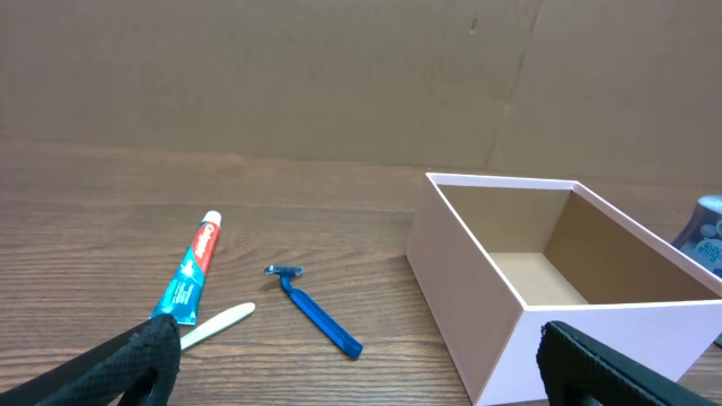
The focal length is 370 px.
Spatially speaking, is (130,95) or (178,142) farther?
(178,142)

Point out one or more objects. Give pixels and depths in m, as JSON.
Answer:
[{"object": "brown cardboard wall", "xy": [337, 78], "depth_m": 0.554}]

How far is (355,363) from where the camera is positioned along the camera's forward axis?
0.283 m

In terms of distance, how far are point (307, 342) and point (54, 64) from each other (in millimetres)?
513

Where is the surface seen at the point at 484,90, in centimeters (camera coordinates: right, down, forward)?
(20.0, -18.7, 60.2)

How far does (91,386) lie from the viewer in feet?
0.214

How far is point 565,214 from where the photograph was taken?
410 millimetres

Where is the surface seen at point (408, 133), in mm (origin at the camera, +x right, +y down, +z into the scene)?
(78, -120, 622)

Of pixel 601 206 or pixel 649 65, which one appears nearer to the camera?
pixel 601 206

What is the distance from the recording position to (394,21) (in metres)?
0.525

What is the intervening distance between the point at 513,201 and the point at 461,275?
0.541 feet

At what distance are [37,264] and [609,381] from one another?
0.425 metres

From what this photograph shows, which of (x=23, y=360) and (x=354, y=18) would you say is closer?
(x=23, y=360)

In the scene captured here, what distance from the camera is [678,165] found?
2.458 feet

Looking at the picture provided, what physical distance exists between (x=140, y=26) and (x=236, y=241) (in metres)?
0.328

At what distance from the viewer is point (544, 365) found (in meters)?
0.093

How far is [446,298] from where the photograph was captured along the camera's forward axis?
310 millimetres

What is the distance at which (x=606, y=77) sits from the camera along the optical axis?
62.2cm
